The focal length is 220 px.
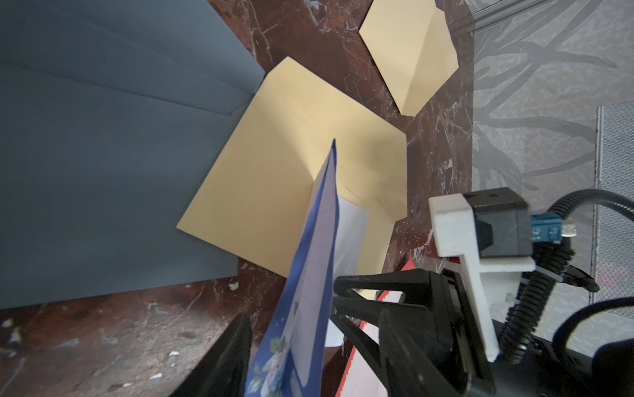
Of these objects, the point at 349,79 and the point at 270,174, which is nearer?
the point at 270,174

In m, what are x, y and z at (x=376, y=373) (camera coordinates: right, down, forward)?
(0.045, 0.122, 0.165)

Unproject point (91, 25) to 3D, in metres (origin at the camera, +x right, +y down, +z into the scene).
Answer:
(-0.095, -0.068, 0.094)

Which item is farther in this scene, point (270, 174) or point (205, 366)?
point (270, 174)

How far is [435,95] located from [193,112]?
39.2 cm

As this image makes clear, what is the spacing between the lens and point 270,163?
157mm

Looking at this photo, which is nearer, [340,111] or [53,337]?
[53,337]

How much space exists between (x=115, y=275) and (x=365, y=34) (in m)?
0.273

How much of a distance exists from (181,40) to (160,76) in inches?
0.84

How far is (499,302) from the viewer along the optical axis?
142mm

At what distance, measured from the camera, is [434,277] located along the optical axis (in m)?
0.183

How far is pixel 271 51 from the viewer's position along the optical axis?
0.157 metres

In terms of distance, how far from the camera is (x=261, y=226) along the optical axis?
154 millimetres

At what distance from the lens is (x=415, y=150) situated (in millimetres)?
330

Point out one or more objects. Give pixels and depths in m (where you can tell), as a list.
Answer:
- grey envelope (102, 154): 0.098 m
- letter paper (316, 275)

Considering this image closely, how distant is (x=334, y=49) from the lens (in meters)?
0.201

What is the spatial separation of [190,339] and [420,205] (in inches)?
12.92

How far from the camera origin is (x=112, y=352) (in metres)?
0.103
